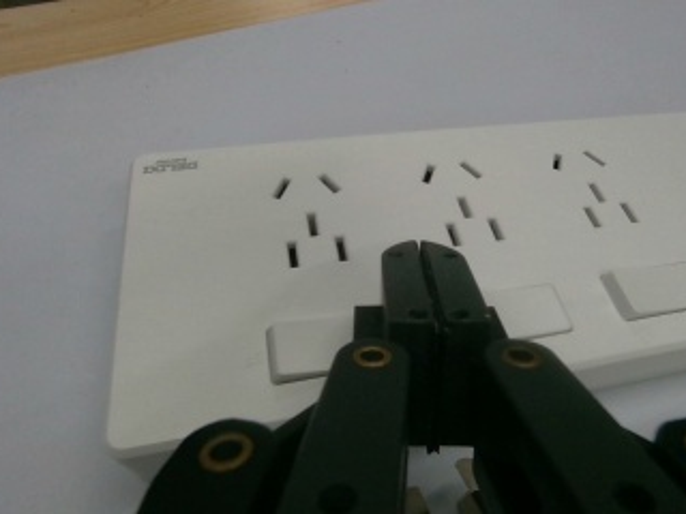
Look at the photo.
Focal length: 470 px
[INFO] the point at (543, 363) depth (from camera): 7.0 centimeters
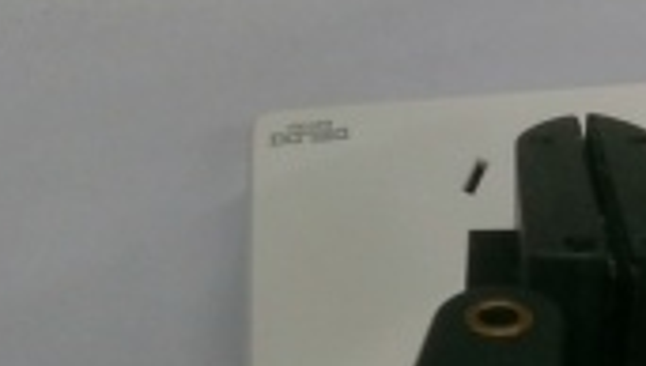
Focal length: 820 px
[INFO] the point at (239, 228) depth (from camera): 18.2 centimeters
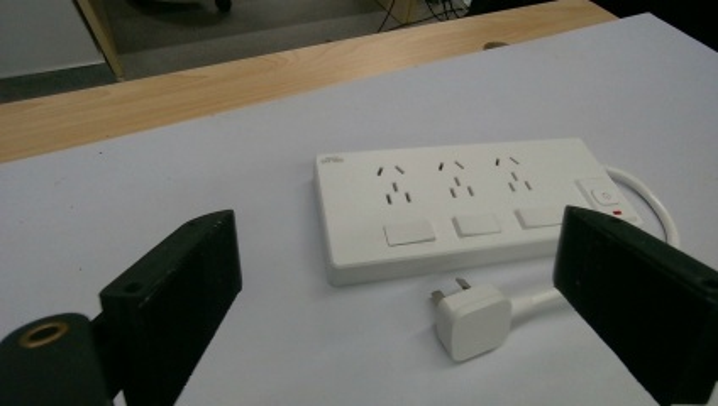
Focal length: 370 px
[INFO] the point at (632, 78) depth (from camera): 40.0 centimeters
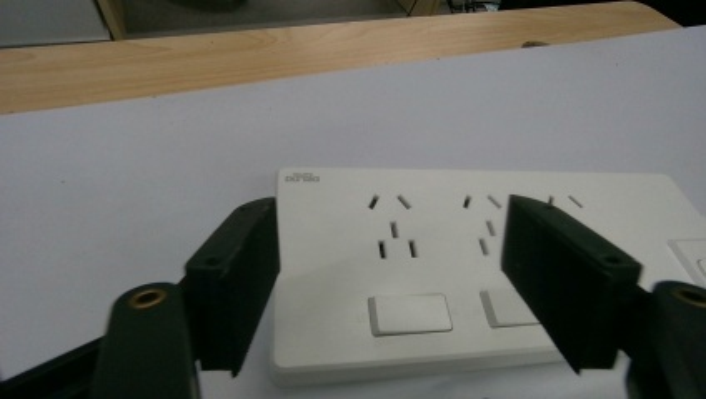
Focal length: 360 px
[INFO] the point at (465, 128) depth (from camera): 23.5 centimeters
